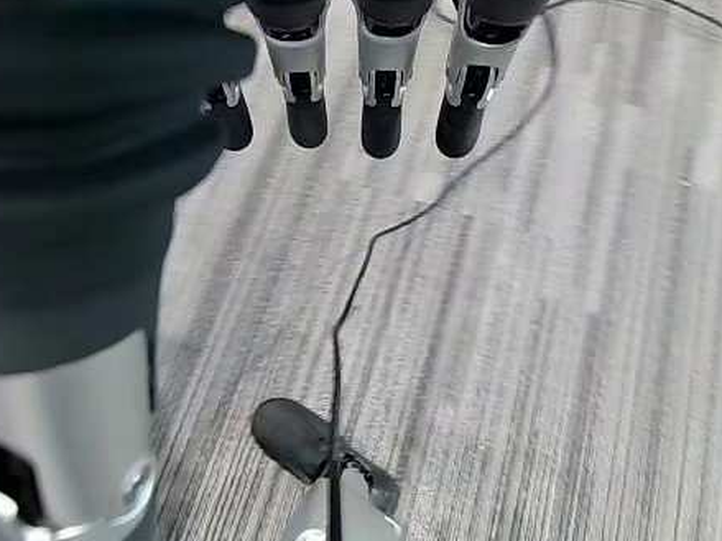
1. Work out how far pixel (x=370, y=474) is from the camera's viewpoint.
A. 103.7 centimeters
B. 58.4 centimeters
B
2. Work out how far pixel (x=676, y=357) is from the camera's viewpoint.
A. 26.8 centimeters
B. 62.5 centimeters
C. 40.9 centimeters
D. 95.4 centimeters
B
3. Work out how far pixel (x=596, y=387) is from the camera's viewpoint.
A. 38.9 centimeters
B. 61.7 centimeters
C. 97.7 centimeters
B
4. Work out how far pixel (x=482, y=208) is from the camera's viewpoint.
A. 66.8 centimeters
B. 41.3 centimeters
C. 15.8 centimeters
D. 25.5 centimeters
A
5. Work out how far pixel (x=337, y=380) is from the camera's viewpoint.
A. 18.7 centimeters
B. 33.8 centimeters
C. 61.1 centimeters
C
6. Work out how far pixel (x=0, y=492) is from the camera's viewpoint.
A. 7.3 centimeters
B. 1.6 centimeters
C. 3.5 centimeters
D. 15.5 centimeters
A
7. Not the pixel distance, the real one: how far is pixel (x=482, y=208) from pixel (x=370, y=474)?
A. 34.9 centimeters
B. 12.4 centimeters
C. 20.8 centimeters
A
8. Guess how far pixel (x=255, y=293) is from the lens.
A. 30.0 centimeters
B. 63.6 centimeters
B
